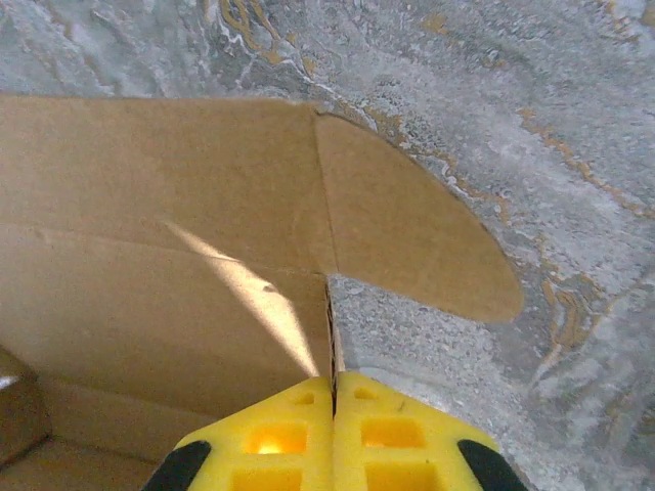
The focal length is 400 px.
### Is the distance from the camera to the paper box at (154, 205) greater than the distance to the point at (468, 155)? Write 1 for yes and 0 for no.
1

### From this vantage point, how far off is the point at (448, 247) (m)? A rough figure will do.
0.16 metres

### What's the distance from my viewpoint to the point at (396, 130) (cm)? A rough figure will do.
15 centimetres

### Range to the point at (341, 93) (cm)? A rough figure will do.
16 centimetres

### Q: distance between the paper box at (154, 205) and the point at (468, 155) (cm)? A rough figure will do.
13 centimetres

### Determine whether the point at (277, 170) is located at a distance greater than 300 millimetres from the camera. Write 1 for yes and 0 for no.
0

